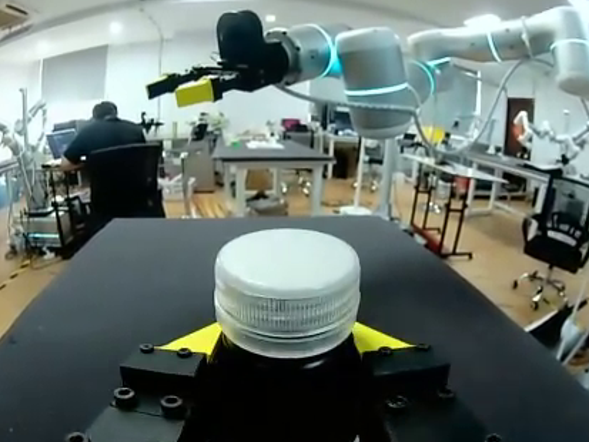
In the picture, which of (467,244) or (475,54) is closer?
(475,54)

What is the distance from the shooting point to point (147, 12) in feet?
9.74

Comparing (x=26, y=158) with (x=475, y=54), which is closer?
(x=475, y=54)

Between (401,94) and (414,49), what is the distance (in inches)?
11.26

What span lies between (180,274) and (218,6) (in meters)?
3.90

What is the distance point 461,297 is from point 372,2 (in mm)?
3673

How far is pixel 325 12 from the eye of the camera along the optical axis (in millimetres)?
3185

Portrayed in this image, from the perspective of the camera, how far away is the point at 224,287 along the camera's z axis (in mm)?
84

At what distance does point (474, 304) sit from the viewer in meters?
0.40

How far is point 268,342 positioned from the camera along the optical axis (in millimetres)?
81

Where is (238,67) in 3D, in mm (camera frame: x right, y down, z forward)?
(-70, -198, 351)

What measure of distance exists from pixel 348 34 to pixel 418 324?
43.1cm

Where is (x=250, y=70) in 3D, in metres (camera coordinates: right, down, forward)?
(-0.055, -0.191, 0.349)

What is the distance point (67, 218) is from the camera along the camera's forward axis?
204.5 centimetres

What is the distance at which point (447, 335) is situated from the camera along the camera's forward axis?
1.099 ft

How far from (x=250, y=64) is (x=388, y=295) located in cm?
38.0

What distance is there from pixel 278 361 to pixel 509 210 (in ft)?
14.84

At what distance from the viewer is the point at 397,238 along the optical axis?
66.1cm

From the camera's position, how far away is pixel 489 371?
0.861 feet

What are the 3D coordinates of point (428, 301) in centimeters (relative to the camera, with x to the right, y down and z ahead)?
(20.2, 12.2, 41.3)

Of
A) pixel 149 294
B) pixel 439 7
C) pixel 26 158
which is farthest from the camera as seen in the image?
pixel 439 7

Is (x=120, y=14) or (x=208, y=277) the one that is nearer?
(x=208, y=277)

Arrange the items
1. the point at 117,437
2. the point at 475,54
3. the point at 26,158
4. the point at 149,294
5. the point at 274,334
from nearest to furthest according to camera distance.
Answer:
the point at 117,437 → the point at 274,334 → the point at 149,294 → the point at 475,54 → the point at 26,158
